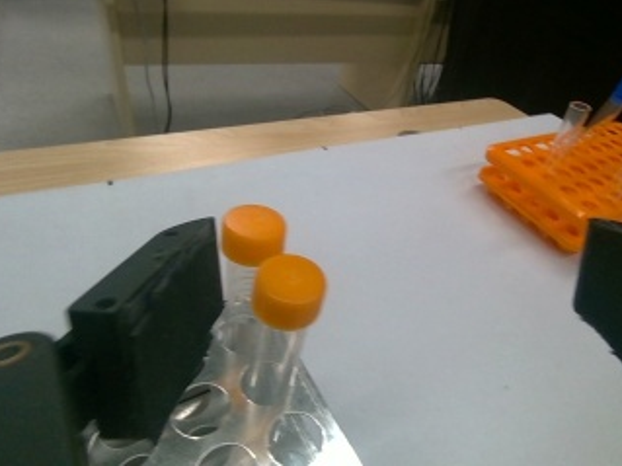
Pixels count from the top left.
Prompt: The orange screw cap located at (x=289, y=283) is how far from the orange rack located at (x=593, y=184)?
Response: around 35.5 cm

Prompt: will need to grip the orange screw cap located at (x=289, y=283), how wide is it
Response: around 1.8 cm

